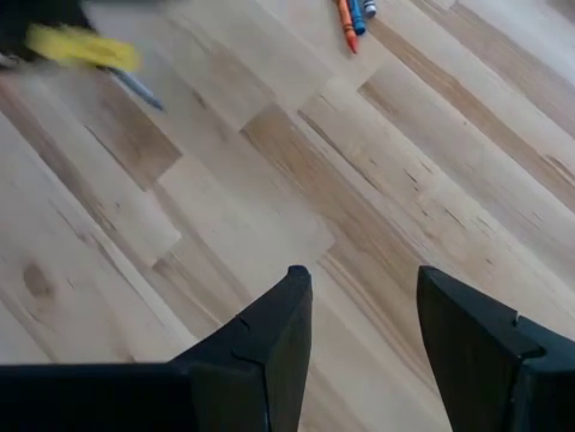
(1) From the camera's view, is it untrue that the orange crayon @ (345, 18) is not to the left of the grey-blue crayon @ (129, 82)?
A. yes B. no
Solution: B
(2) If this photo were rotated 90 degrees clockwise, would the orange crayon @ (345, 18) be below or above the grey-blue crayon @ (129, 82)?
A. above B. below
Solution: B
